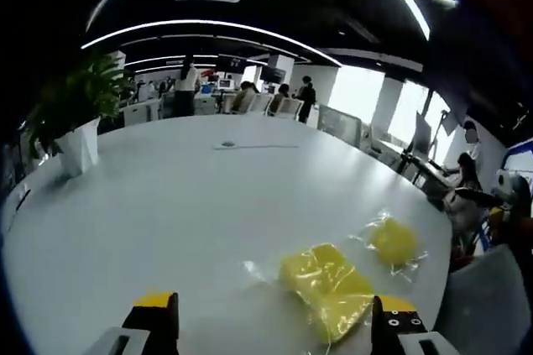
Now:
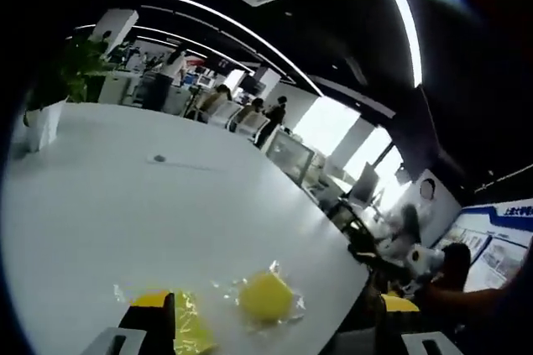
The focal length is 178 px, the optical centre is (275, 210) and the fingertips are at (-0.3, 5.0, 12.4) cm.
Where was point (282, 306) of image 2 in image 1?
[411, 244]
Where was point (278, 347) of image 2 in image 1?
[417, 286]
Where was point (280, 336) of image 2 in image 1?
[415, 277]
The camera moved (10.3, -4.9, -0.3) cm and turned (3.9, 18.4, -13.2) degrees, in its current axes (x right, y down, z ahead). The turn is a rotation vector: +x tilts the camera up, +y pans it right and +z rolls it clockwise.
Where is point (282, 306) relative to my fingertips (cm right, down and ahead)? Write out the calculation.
Match in image 1: (411, 244)
Lens distortion: too large to triangulate
Depth ≈ 26.0 cm
Right of the camera ≈ 1.1 cm
Down from the camera ≈ 15.6 cm
From the fingertips = (right, down, depth) - fingertips = (1.1, 15.6, 26.0) - (-0.3, 5.0, 12.4) = (1.4, 10.6, 13.6) cm
Between the fingers? no
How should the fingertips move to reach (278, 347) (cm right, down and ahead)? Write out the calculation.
Match in image 1: (417, 286)
Lens distortion: too large to triangulate
Depth ≈ 22.2 cm
Right of the camera ≈ 0.4 cm
Down from the camera ≈ 21.7 cm
From the fingertips = (right, down, depth) - fingertips = (0.4, 21.7, 22.2) - (-0.3, 5.0, 12.4) = (0.7, 16.7, 9.8) cm
Between the fingers? no
